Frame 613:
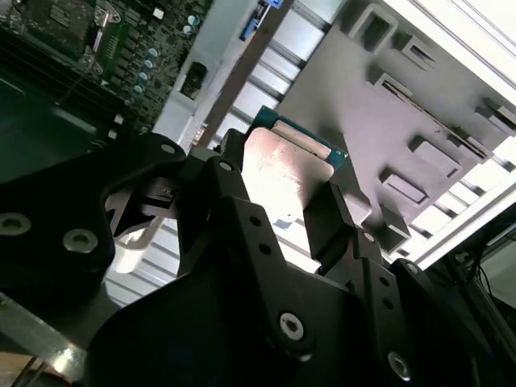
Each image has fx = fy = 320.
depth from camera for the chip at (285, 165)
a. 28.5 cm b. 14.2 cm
b. 14.2 cm
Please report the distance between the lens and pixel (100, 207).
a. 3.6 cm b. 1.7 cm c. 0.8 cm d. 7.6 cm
d. 7.6 cm
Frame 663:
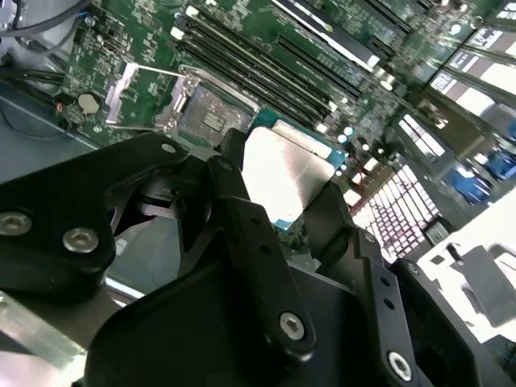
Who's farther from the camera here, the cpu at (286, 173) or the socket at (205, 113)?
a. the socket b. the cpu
a. the socket
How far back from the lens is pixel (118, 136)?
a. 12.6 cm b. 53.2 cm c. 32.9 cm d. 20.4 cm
c. 32.9 cm
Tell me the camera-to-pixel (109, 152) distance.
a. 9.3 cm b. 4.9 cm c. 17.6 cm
a. 9.3 cm
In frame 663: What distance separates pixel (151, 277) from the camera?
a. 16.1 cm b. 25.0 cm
b. 25.0 cm
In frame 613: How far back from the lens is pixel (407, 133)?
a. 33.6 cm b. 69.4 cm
a. 33.6 cm
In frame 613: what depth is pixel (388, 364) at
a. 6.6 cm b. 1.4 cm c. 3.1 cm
a. 6.6 cm
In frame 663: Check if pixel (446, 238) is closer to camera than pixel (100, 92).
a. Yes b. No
a. Yes
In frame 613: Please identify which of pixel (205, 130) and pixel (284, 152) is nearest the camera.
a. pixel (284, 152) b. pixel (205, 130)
a. pixel (284, 152)
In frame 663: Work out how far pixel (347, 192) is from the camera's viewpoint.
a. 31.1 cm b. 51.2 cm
a. 31.1 cm
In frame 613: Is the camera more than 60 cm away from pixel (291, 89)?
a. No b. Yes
a. No
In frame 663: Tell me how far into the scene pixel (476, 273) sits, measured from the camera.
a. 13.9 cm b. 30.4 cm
b. 30.4 cm
